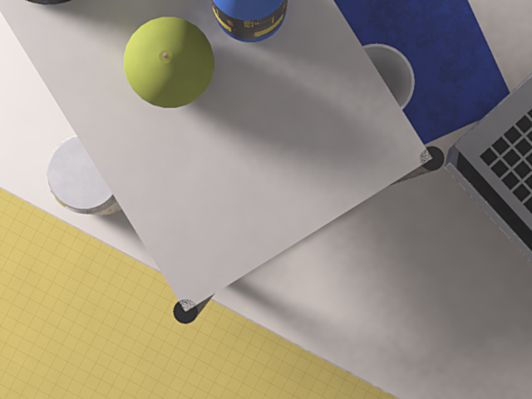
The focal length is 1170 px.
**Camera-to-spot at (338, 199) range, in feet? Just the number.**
2.6

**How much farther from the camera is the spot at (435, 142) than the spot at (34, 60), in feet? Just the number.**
1.9

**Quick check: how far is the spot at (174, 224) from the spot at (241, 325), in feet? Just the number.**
4.5

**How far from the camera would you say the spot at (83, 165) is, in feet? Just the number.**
4.1

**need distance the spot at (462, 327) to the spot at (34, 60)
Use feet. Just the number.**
2.4

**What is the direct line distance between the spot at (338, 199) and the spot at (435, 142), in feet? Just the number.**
2.0

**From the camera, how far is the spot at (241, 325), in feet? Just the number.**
7.1

